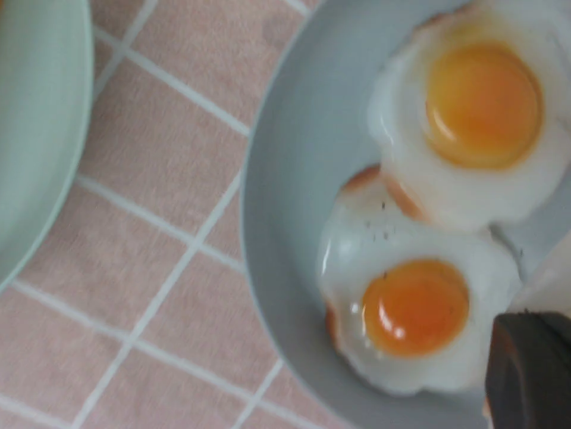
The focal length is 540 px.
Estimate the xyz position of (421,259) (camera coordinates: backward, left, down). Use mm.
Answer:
(-187, -48, 16)

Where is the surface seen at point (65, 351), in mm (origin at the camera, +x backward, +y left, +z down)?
(-186, 74, 46)

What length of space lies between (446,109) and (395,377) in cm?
10.0

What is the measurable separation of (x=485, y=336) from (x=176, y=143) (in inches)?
5.15

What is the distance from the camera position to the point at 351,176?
0.595 feet

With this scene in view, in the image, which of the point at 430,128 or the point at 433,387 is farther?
the point at 433,387

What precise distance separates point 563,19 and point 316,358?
0.466 feet

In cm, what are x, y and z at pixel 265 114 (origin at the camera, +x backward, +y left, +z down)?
(-16.8, 0.6, -3.1)

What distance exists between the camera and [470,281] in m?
0.19

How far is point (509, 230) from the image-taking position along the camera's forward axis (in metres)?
0.20

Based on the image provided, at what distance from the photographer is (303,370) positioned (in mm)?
185

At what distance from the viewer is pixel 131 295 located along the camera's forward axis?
18.5cm

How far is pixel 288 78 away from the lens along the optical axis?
0.555 ft

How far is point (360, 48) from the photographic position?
17.1cm

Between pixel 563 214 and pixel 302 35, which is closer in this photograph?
pixel 302 35

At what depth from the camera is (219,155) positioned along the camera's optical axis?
0.18 meters

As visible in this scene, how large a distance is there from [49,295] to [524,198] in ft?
0.53

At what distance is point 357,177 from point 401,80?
3.4 cm

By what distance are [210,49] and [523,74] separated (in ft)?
0.33

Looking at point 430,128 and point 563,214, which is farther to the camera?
point 563,214

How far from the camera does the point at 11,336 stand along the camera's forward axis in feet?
0.60
